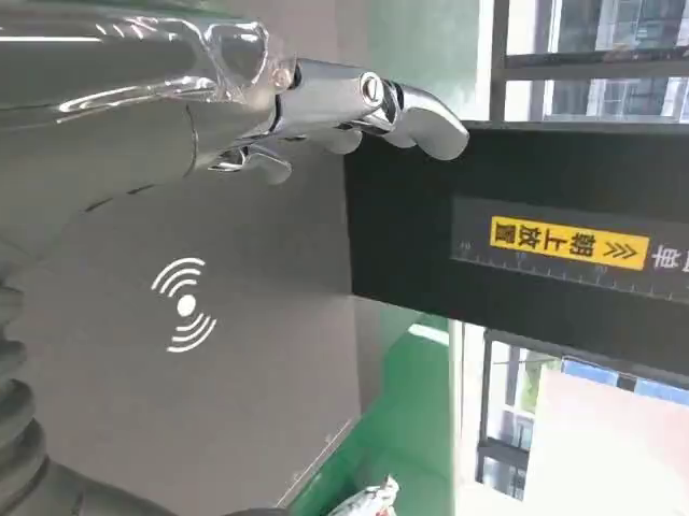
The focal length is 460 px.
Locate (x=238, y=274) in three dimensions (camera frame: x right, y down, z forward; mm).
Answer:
(-65, 10, 286)

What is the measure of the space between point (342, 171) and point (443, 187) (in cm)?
8.5

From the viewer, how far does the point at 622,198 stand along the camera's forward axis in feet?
0.842

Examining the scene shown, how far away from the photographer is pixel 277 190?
30.8 centimetres

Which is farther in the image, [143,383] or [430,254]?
[430,254]

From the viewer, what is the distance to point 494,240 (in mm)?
307

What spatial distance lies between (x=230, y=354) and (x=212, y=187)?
10.4 cm

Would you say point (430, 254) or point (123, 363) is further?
point (430, 254)

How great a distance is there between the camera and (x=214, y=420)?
0.927 feet

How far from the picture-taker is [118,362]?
21.8 centimetres

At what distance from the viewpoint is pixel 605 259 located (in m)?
0.271

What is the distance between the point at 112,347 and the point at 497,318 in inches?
9.47

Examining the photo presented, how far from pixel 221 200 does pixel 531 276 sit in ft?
0.660

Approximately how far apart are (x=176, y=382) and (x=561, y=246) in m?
0.241

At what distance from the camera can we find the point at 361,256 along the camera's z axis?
0.376 m

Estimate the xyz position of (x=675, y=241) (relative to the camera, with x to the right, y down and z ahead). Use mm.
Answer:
(182, -9, 248)

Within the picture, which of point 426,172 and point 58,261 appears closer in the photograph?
point 58,261

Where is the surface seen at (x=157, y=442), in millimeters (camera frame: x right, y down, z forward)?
(-99, 98, 245)

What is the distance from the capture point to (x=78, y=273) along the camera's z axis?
0.195 metres

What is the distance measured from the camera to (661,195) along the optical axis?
0.246 meters

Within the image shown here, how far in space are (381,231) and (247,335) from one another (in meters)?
0.129
